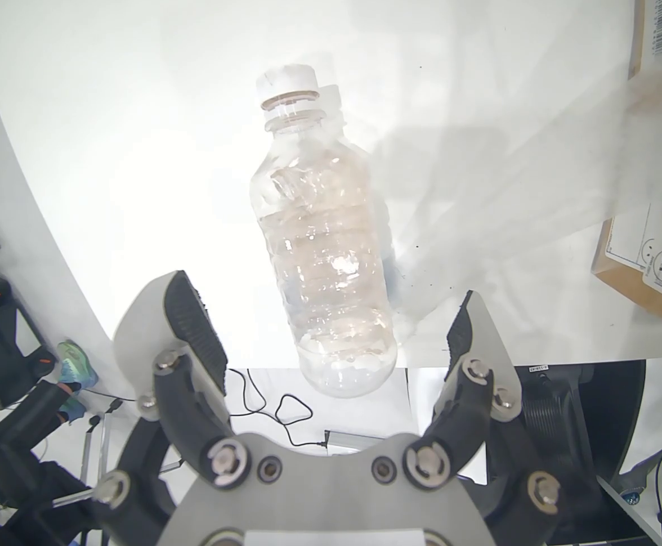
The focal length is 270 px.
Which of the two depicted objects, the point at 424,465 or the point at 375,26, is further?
the point at 375,26

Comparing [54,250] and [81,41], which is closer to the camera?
[81,41]

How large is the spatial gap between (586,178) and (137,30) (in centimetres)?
29.2

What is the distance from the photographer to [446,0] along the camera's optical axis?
130 mm

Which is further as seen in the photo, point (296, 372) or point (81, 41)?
point (296, 372)

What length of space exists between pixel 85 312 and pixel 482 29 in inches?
61.85

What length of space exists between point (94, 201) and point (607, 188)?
1.206 feet

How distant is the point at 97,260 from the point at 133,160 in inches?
4.33

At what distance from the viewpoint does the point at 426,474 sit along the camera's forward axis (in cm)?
5.9

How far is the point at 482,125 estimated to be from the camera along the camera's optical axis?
15.0 cm

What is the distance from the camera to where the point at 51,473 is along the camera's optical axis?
0.96 meters

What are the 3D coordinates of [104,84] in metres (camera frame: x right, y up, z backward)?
(-0.160, 0.133, -0.178)

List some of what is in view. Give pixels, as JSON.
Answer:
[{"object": "thin black looped cable", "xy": [286, 403]}]

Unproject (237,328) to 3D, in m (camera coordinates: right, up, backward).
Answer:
(-0.085, -0.050, -0.241)

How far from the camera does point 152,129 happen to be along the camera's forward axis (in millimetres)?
185

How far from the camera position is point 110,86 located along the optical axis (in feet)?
0.58

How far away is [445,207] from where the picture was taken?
171 millimetres

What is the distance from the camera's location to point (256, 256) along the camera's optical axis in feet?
0.69
